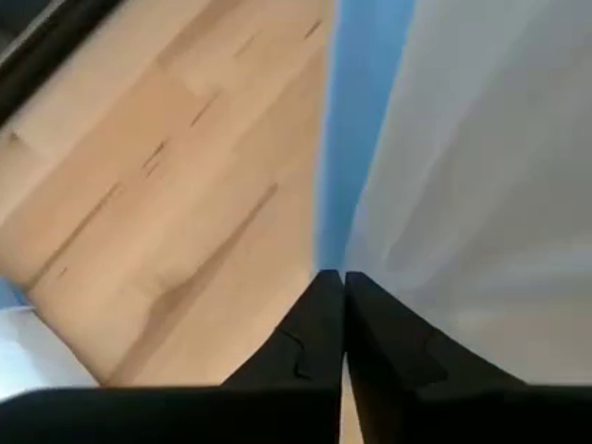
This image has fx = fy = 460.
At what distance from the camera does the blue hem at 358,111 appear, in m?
About 0.290 meters.
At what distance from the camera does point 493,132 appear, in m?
About 0.278 meters.
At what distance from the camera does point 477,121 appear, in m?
About 0.280 meters.
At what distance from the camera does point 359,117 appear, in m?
About 0.290 meters.
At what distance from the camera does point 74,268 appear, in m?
About 0.301 meters.
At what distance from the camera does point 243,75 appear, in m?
About 0.312 meters.
